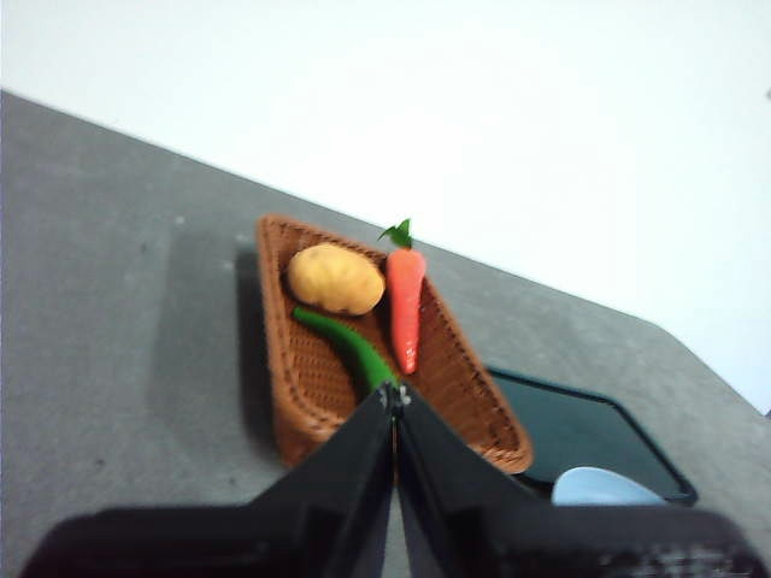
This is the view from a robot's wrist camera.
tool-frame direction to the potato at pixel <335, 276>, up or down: down
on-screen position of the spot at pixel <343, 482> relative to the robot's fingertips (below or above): below
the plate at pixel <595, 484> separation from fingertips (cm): 42.3
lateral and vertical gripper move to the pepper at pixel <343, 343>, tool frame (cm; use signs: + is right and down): -4.3, 13.2
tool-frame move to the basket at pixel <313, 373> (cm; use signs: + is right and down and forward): -6.4, 14.3, 26.9
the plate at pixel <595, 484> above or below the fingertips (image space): below
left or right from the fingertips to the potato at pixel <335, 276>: left
